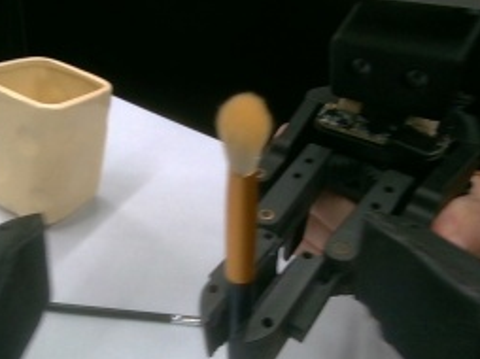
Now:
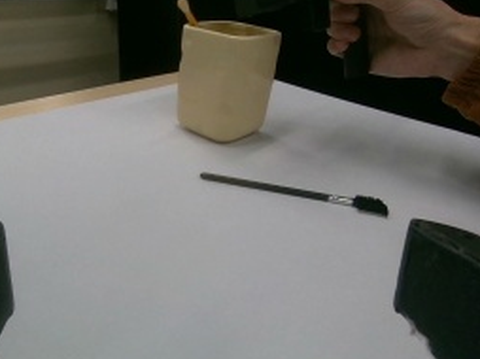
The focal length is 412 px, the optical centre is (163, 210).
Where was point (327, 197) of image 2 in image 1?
[170, 317]
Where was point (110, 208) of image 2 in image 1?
out of view
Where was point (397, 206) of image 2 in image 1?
hidden
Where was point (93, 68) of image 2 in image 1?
out of view
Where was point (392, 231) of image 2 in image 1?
out of view
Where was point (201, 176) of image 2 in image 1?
hidden
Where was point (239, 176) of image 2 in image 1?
[61, 292]
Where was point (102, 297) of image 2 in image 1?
out of view
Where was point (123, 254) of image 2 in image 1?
out of view
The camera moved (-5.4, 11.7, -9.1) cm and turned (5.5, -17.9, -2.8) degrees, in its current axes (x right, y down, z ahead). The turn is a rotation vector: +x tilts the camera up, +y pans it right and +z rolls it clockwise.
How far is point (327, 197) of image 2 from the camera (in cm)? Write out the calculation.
In image 1: (170, 317)
Lens distortion: small
Corrected for the turn = (170, 317) rotated by (-5.5, 17.9, 2.8) degrees = (299, 372)
Parallax in y = 372 - 197 = 175 px
Pixels from centre = 372 - 210 = 162 px
Depth = (focal length * move down - pixels from centre * move ahead) / parallax = (412 * 11.7 - 162 * (-9.1)) / 175 = (4820.4 - (-1474.2)) / 175 = 6294.6 / 175 = 36.0 cm
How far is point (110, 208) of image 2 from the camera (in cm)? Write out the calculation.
In image 1: out of view, so can't triangulate
Depth by eye ~ 32.4 cm
